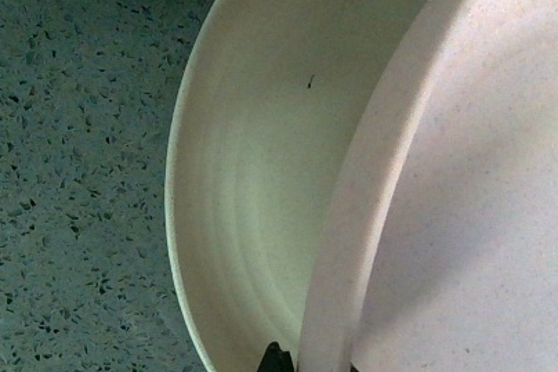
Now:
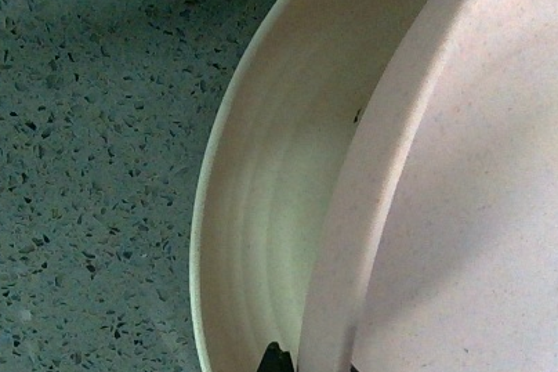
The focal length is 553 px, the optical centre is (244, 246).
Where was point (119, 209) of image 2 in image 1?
[98, 173]
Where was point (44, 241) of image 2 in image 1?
[31, 205]
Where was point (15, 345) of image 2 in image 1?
[8, 302]
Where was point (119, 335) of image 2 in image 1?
[104, 291]
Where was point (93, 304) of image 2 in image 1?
[78, 263]
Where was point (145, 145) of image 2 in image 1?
[119, 114]
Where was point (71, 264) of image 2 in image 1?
[56, 226]
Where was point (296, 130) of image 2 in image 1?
[256, 96]
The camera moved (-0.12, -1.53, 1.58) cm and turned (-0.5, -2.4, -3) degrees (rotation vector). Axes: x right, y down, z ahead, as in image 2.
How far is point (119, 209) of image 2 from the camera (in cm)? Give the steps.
In image 1: (98, 173)
Lens distortion: small
With the camera's turn undone = (98, 173) rotated by (0.5, 2.4, 3) degrees = (126, 162)
Shift in y = 162 - 209 = -47 px
Pixels from centre = 162 - 246 = -84 px
Depth = (focal length * move down - pixels from centre * move ahead) / shift = (553 * (-1.53) - (-84) * 1.58) / (-47) = (-846.09 - (-132.72)) / (-47) = -713.37 / (-47) = 15.2 cm
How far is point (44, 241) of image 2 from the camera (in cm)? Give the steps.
In image 1: (31, 205)
Lens distortion: small
With the camera's turn undone = (31, 205) rotated by (0.5, 2.4, 3) degrees = (60, 190)
Shift in y = 190 - 241 = -51 px
Pixels from centre = 190 - 246 = -56 px
Depth = (focal length * move down - pixels from centre * move ahead) / shift = (553 * (-1.53) - (-56) * 1.58) / (-51) = (-846.09 - (-88.48)) / (-51) = -757.61 / (-51) = 14.9 cm
